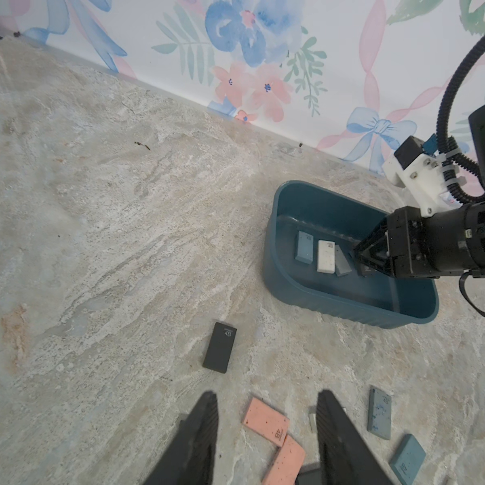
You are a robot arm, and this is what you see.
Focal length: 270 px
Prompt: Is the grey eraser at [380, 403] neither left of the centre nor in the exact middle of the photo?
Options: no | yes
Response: yes

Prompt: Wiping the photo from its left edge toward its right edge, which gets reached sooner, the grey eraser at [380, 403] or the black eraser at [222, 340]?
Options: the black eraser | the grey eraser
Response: the black eraser

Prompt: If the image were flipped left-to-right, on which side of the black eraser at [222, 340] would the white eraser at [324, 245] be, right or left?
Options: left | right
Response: left

